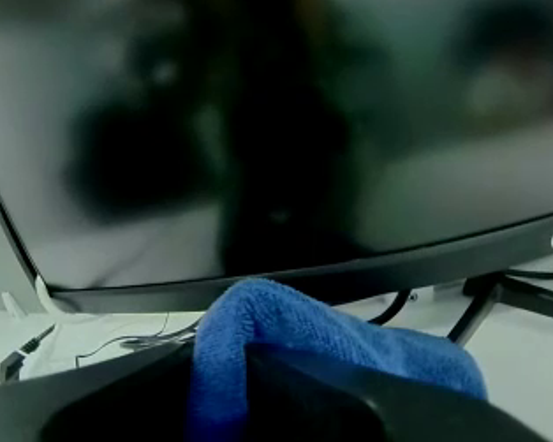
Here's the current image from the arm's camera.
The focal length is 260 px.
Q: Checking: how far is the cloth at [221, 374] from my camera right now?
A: About 0.082 m
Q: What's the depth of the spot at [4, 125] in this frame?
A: About 0.092 m
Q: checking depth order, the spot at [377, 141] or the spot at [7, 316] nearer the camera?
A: The spot at [377, 141]
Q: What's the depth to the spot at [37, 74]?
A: About 0.081 m
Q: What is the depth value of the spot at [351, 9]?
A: About 0.068 m
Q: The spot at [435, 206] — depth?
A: About 0.101 m
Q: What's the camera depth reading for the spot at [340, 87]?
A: About 0.096 m
